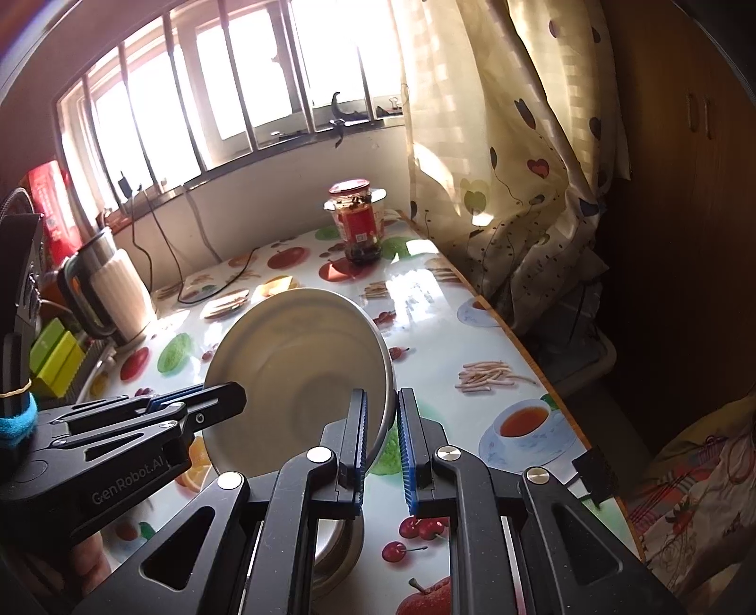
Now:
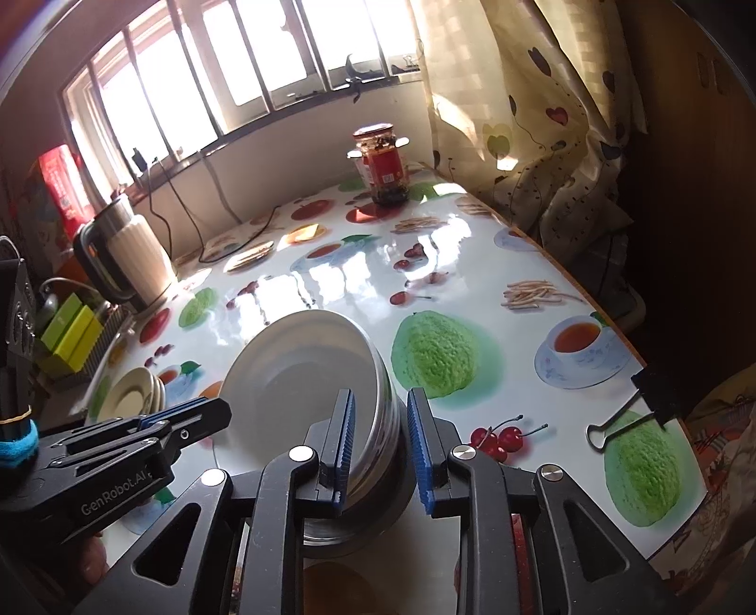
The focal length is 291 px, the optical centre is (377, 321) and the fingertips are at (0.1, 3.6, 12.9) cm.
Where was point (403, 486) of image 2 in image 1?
[352, 541]
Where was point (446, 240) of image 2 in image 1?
[411, 311]
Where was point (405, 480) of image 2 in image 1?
[353, 535]
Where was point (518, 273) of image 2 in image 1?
[476, 352]
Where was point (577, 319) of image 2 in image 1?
[526, 403]
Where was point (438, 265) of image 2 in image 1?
[400, 340]
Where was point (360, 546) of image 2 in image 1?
[323, 594]
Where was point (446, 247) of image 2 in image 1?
[410, 319]
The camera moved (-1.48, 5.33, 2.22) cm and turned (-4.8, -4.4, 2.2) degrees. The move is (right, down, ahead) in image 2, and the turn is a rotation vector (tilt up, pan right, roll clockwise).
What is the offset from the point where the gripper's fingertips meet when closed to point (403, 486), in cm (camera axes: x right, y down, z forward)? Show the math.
In image 1: (352, 541)
Lens distortion: too large to triangulate
Estimated depth ~ 13.6 cm
Right of the camera ~ 1.4 cm
Down from the camera ~ 8.7 cm
From the fingertips = (right, down, depth) - fingertips = (1.4, 8.7, 13.6) - (0.1, 3.6, 12.9) = (1.3, 5.1, 0.7) cm
Between the fingers? no
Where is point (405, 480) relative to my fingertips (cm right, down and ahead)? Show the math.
In image 1: (353, 535)
Lens distortion: too large to triangulate
Estimated depth ~ 13.9 cm
Right of the camera ~ 1.5 cm
Down from the camera ~ 8.5 cm
From the fingertips = (right, down, depth) - fingertips = (1.5, 8.5, 13.9) - (0.1, 3.6, 12.9) = (1.4, 4.9, 1.0) cm
Between the fingers? no
